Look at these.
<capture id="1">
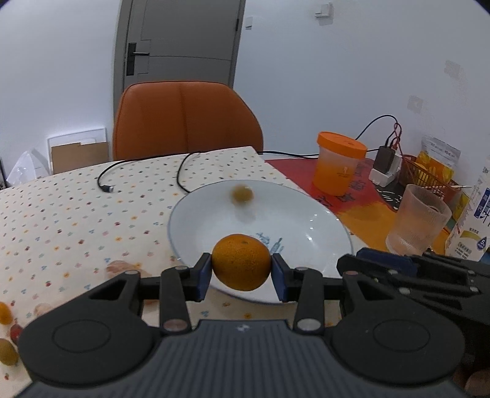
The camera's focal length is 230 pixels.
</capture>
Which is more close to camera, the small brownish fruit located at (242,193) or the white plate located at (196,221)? the white plate
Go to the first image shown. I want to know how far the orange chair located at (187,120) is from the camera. 0.630 m
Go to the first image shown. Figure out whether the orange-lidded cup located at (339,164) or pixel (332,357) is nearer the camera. pixel (332,357)
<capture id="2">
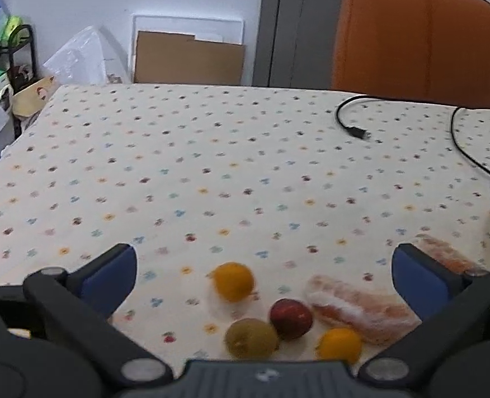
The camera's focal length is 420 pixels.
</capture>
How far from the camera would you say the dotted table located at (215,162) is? 0.382 m
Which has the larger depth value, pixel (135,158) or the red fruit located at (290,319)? pixel (135,158)
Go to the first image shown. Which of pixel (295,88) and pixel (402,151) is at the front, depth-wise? pixel (402,151)
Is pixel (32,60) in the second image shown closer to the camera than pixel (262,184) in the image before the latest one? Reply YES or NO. NO
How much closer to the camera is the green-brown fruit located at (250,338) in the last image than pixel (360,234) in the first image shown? 0.112 m
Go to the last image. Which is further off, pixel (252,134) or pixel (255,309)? pixel (252,134)
